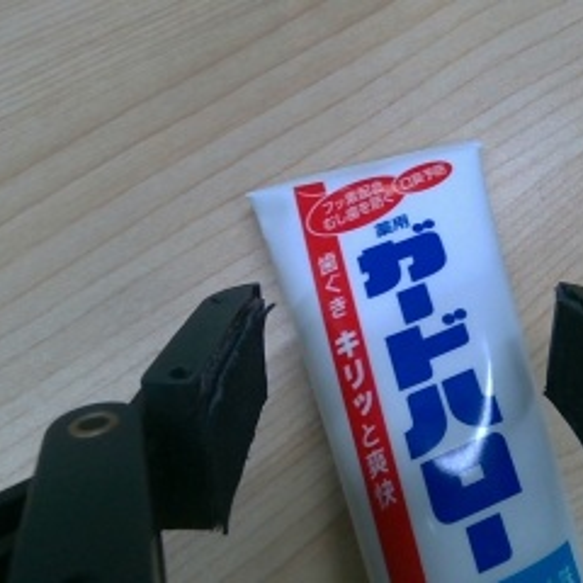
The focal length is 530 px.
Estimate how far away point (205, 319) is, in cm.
8.2
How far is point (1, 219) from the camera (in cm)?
13.8
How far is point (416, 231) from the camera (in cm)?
11.9
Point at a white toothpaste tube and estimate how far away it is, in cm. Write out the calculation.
Pixel: (419, 365)
Opposite edges: (322, 408), (523, 359)
Apparent size = √((523 − 322)² + (408 − 359)²) = 207 px
Real size ≈ 4.3 cm
Distance from the camera = focal length × real size / apparent size = 530 × 4.3 / 207 = 11.0 cm
